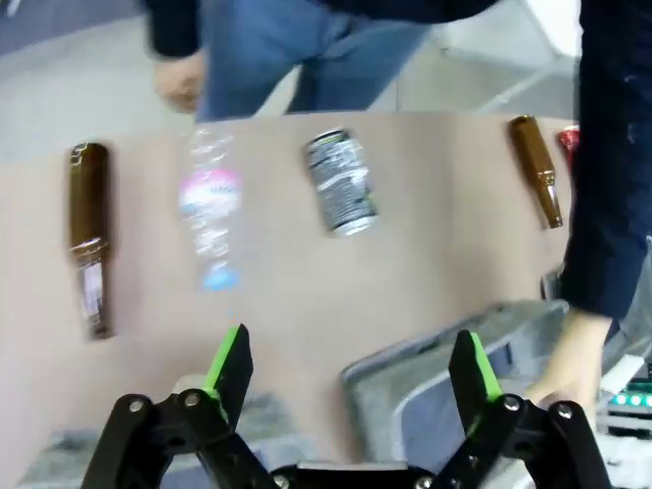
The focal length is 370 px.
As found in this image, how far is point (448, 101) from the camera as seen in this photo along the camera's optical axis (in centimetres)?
167.9

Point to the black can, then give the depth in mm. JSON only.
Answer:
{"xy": [341, 182], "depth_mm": 395}

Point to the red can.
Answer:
(568, 137)

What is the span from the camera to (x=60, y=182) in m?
0.338

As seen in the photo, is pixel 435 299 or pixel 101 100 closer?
pixel 435 299

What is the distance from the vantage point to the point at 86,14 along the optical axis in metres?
1.068

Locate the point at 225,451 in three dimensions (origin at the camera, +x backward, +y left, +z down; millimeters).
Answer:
(-75, 24, 49)

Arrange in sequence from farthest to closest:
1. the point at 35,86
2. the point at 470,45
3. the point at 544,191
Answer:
the point at 470,45, the point at 35,86, the point at 544,191

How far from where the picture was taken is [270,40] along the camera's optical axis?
1.490ft

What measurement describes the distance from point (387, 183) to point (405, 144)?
0.068m

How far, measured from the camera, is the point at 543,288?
1.726 feet

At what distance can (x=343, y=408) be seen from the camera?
393mm

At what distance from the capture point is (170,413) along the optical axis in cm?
8.9

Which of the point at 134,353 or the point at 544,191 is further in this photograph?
the point at 544,191

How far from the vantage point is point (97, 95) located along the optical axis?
3.438 ft

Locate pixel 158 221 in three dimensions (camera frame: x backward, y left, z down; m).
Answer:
(-0.369, 0.179, -0.026)

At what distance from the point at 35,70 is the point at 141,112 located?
0.543 metres

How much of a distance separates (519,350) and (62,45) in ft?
5.554

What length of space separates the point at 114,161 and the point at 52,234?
108 mm
